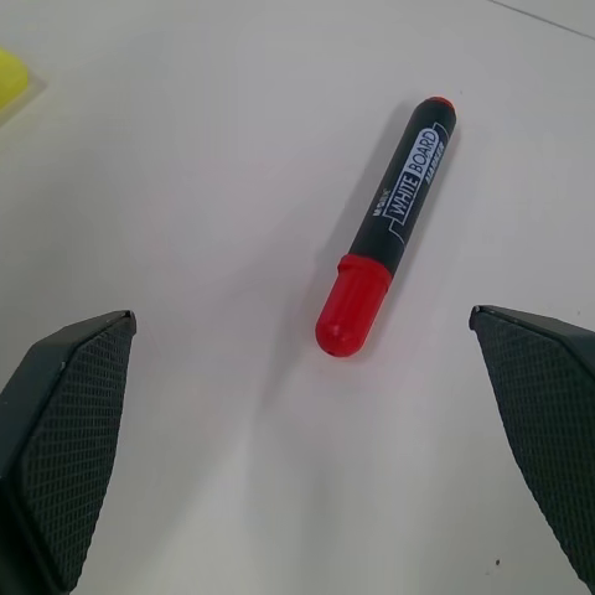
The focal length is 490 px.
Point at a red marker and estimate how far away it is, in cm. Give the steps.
Location: (368, 267)
Edge pixels: (364, 217), (409, 235)
Apparent size = √((409 − 364)² + (235 − 217)²) = 48 px
Physical size ≈ 1.8 cm
Depth = focal length × physical size ÷ apparent size = 490 × 1.8 ÷ 48 = 18.4 cm
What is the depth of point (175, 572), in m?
0.13
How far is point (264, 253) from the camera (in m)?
0.18
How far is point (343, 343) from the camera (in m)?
0.16
